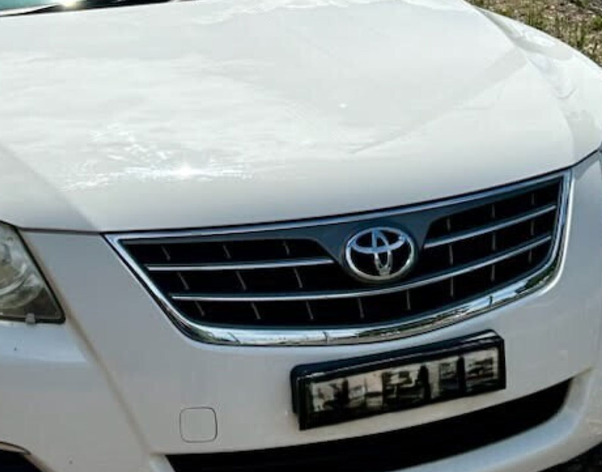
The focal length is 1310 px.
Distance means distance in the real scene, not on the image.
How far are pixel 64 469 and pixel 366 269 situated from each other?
26.1 inches

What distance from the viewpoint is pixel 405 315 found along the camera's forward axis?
8.21 feet

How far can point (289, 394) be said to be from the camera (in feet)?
7.83

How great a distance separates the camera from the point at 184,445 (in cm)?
238

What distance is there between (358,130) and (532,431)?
700 millimetres

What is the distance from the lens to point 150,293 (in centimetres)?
236

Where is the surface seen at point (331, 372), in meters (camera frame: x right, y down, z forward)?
(0.05, 0.25, 2.40)

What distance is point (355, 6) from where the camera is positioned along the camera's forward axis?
11.7ft

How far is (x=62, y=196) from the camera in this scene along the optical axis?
2412 mm

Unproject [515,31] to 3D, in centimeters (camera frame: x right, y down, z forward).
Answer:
(58, -55, 358)

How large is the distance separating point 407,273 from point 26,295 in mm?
708

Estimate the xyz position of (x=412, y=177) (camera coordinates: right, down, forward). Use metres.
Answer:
(0.21, -0.11, 2.54)

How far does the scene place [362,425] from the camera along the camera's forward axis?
2.46 metres

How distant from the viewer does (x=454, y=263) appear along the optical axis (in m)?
2.55

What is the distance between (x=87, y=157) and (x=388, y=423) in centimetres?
77

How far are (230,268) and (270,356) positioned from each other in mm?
178

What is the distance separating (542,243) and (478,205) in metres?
0.16

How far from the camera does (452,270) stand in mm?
2538
